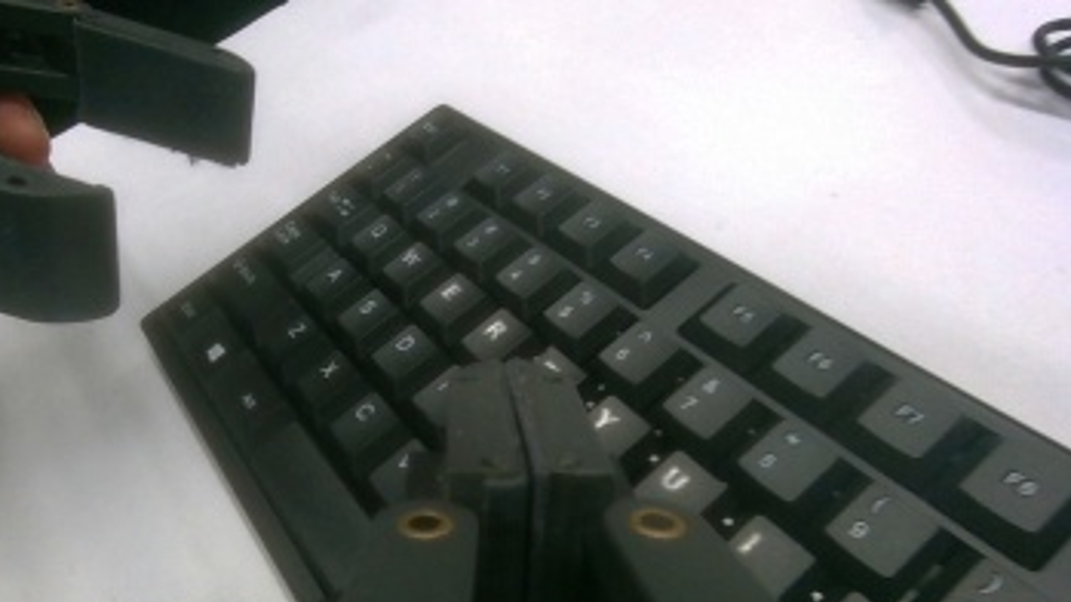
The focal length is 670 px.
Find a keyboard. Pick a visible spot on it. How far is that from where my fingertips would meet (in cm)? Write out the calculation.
Where the fingertips would meet: pixel (496, 419), depth ≈ 11.2 cm
Keyboard: pixel (891, 499), depth ≈ 12.0 cm
Ahead = object depth − fingertip depth = 12.0 − 11.2 = 0.8 cm
Right of the fingertips ≈ 7.3 cm
Down from the fingertips ≈ 1.5 cm
Distance = √(ahead² + right² + down²) = √(0.8² + 7.3² + 1.5²) = 7.5 cm
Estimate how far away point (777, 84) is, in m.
0.217
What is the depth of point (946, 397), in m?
0.129
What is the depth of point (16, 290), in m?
0.114
